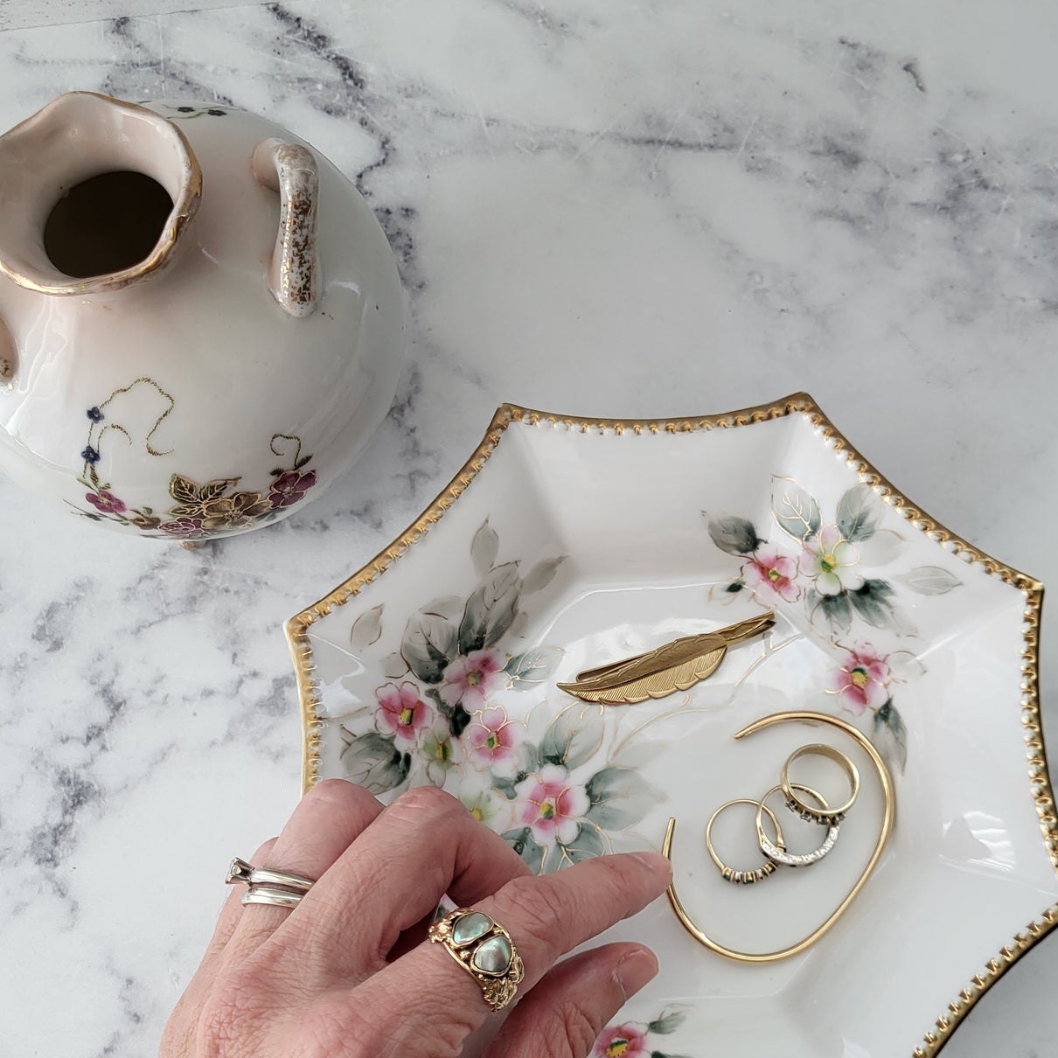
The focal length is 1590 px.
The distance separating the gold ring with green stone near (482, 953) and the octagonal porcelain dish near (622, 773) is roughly 0.102 m.
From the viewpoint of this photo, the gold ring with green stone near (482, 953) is 0.342 m away.
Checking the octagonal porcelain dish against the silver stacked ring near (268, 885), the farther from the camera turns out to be the octagonal porcelain dish.
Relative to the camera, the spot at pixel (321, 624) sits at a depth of 0.401 m.
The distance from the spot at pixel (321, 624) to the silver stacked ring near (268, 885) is 0.070 m.
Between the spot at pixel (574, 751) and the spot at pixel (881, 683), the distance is 0.086 m.
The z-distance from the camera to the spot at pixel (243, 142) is 0.382 m.
